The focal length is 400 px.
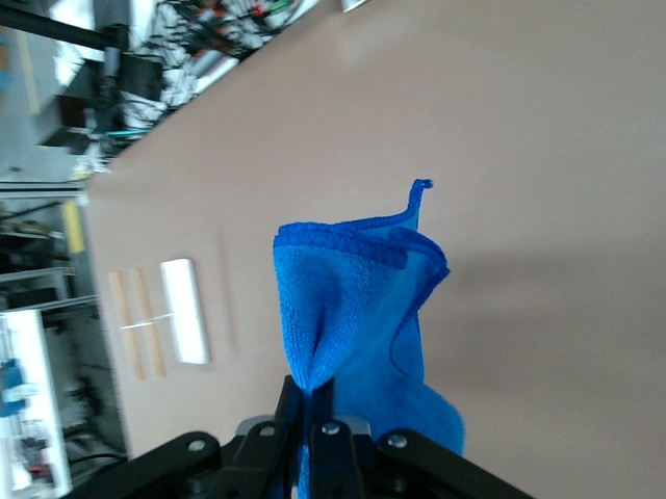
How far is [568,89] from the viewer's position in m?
0.39

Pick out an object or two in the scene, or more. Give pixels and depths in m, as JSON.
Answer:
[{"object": "towel", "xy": [358, 303], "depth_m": 0.144}]

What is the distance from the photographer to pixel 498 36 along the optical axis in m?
0.42

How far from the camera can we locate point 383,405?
15.6cm

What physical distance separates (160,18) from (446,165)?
73.0 centimetres

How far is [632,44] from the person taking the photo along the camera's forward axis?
13.94 inches

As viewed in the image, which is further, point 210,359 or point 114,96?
point 114,96

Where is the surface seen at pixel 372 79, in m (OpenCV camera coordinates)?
(0.048, -0.228, 0.532)

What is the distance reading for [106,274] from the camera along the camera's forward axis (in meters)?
1.24

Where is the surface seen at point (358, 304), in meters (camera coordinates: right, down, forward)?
(0.008, 0.019, 0.144)

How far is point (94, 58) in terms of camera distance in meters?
1.04

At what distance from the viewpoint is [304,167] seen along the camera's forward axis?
0.63 m

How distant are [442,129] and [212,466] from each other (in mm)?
450

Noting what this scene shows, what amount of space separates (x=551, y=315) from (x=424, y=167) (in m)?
0.22

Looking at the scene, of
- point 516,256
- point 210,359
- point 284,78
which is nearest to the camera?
point 516,256

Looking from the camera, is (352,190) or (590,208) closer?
(590,208)

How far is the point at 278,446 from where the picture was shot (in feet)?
0.36

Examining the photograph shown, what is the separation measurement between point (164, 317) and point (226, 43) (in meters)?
0.66
